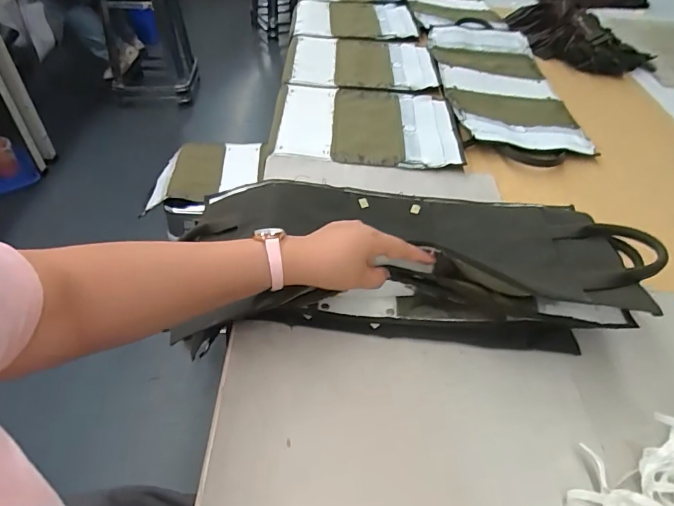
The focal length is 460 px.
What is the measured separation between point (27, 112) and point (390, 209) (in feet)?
5.95

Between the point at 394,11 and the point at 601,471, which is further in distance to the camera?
the point at 394,11

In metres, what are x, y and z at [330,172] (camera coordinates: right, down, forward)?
(-0.010, -0.121, 0.687)

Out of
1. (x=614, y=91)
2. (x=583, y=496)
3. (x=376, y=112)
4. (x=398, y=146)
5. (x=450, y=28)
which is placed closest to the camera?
(x=583, y=496)

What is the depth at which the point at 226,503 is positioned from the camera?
0.38m

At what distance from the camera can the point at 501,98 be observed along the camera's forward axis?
3.048 feet

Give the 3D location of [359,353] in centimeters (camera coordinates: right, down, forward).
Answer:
(2.5, 10.7, 49.1)

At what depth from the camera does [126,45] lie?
7.611ft

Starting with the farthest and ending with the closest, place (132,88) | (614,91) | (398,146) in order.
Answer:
(132,88) > (614,91) > (398,146)

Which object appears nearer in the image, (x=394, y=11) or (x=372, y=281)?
(x=372, y=281)

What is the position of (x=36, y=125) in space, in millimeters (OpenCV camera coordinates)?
(-1180, -500, 1816)

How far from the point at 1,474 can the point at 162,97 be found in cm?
231.1

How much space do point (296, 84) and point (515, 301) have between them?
2.060ft

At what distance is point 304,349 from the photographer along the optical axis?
19.12 inches

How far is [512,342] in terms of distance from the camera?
19.89 inches

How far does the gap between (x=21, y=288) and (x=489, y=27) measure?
121.6 centimetres

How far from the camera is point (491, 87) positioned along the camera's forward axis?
94.4 cm

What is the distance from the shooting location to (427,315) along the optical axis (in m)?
0.52

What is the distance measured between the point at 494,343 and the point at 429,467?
0.16m

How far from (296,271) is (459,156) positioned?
436 millimetres

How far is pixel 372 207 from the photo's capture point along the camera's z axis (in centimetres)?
62.3

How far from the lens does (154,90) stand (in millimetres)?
2257

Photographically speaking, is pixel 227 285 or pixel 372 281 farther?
pixel 372 281
